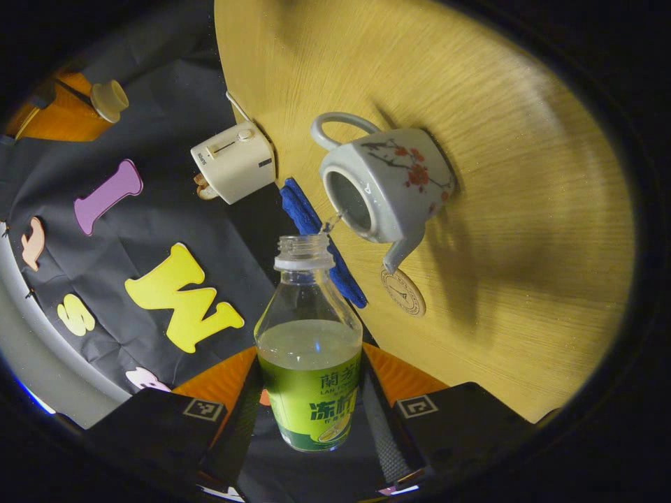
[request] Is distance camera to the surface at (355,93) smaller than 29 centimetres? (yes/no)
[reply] yes
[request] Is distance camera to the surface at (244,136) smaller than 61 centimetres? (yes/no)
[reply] yes
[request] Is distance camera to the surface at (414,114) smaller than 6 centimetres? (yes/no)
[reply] no
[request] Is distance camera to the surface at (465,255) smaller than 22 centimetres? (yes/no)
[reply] yes
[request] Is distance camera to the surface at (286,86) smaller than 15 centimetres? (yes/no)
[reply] no
